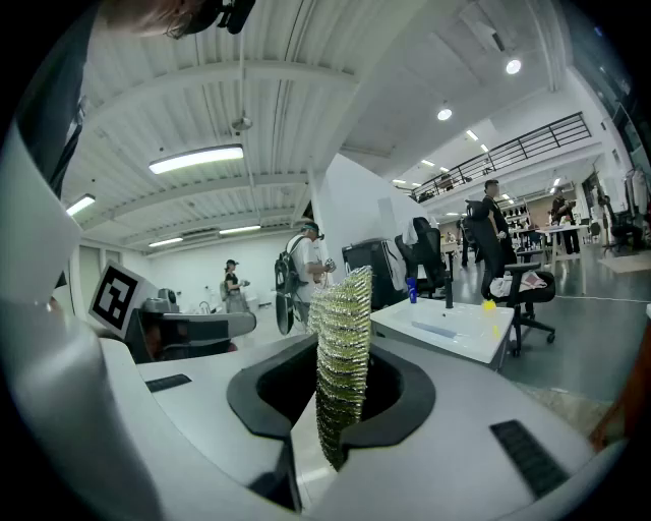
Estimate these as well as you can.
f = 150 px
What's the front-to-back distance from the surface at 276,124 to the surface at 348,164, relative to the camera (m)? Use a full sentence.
The depth offset of the surface at 348,164 relative to the surface at 276,124 is 1.75 metres.

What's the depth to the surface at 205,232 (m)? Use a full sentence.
The distance from the camera to the surface at 205,232 is 3.92 metres.

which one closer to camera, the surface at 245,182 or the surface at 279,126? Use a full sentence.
The surface at 245,182 and the surface at 279,126 differ in depth, and the closer of them is the surface at 279,126.

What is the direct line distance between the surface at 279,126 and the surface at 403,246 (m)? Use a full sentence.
Between the surface at 279,126 and the surface at 403,246, the distance is 2.14 metres.

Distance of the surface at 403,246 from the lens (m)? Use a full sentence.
The surface at 403,246 appears at a camera distance of 1.71 metres.

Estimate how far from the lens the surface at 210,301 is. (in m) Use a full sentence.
The distance from the camera to the surface at 210,301 is 4.12 metres.

